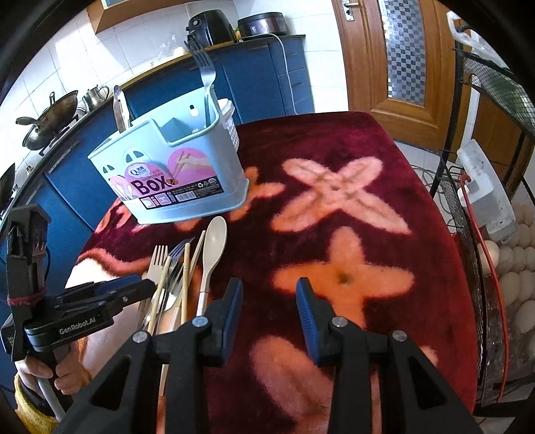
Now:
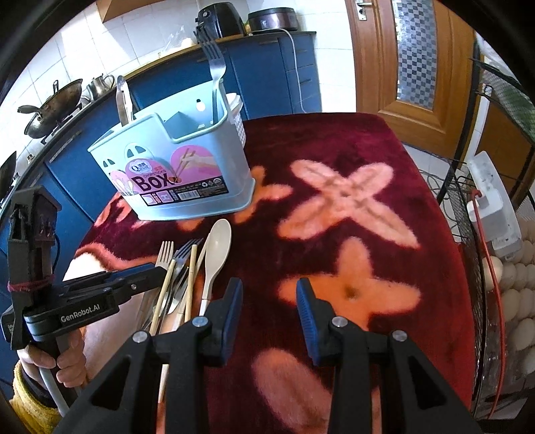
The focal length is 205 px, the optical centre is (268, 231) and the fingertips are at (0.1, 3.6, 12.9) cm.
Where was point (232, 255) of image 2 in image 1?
[228, 250]
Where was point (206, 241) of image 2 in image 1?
[201, 238]
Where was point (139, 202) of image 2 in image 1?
[138, 206]
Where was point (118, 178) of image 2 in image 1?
[118, 183]
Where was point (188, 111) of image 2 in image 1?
[182, 117]
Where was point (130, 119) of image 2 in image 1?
[128, 126]
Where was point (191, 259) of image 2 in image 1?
[185, 257]
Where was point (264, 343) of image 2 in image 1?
[262, 331]
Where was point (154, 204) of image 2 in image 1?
[153, 207]
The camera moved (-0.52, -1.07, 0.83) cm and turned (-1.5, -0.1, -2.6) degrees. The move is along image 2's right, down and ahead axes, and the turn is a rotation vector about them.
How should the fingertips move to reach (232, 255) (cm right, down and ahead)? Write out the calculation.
Same point in image 1: (228, 250)
Lens distortion: small
Without the rotation = (228, 250) rotated by (1.5, 0.1, 2.6) degrees = (228, 243)
Shift in y = 243 - 255 = -12 px
Pixels from centre = 243 - 231 = 12 px
Depth = (focal length * move down - pixels from centre * move ahead) / shift = (205 * (-1.07) - 12 * 0.83) / (-12) = (-219.35 - 9.96) / (-12) = -229.31 / (-12) = 19.1 cm
Right of the camera = (x - centre x) * depth / focal length = (232 - 268) * 19.1 / 205 = -3.4 cm
Down from the camera = (y - centre y) * depth / focal length = (255 - 231) * 19.1 / 205 = 2.2 cm
Offset = (right, down, depth) - fingertips = (-3.4, 2.2, 19.1) - (0.1, 3.6, 12.9) = (-3.5, -1.4, 6.2) cm
Between the fingers? no
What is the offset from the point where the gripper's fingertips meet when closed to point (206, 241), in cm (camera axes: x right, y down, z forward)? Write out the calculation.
Same point in image 1: (201, 238)
Lens distortion: small
Without the rotation = (201, 238) rotated by (1.5, 0.1, 2.6) degrees = (201, 230)
Shift in y = 230 - 241 = -11 px
Pixels from centre = 230 - 231 = -1 px
Depth = (focal length * move down - pixels from centre * move ahead) / shift = (205 * (-1.07) - (-1) * 0.83) / (-11) = (-219.35 - (-0.83)) / (-11) = -218.52 / (-11) = 19.9 cm
Right of the camera ~ -6.2 cm
Down from the camera ~ 1.0 cm
Offset = (right, down, depth) - fingertips = (-6.2, 1.0, 19.9) - (0.1, 3.6, 12.9) = (-6.3, -2.6, 7.0) cm
Between the fingers? no
